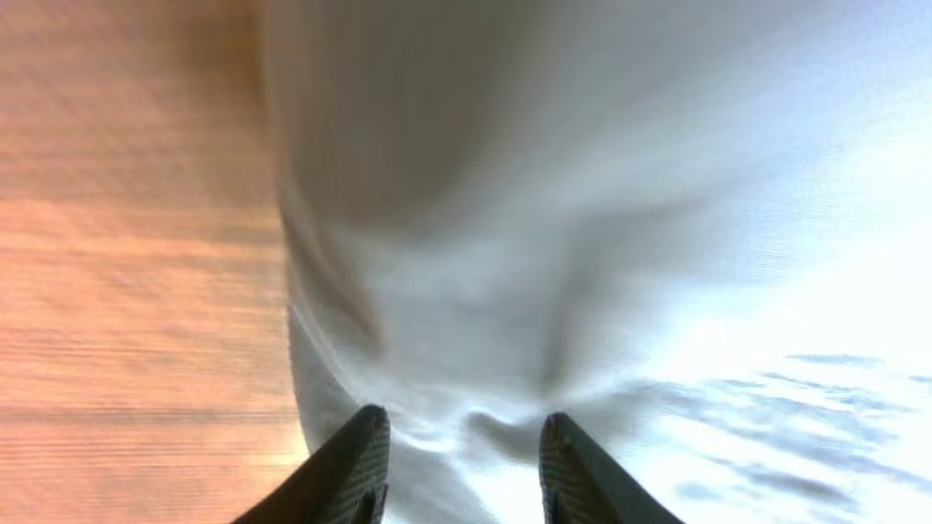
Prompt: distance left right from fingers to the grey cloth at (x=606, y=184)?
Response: About 3.4 centimetres right, I think.

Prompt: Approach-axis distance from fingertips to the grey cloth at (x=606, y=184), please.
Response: 4.1 centimetres along the approach axis.

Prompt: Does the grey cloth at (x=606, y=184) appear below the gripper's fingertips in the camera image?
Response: No.

